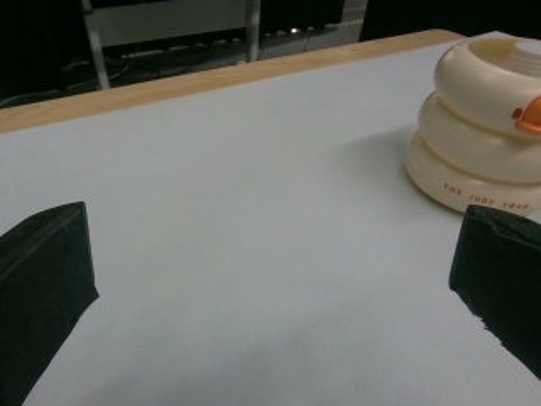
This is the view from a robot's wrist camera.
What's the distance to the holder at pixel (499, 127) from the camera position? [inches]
8.9
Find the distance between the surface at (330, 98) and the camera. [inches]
15.9
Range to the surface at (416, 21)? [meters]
1.208
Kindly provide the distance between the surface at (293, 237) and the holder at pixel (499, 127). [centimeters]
13.8
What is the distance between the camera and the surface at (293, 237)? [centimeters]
24.5
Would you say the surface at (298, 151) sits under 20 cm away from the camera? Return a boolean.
False
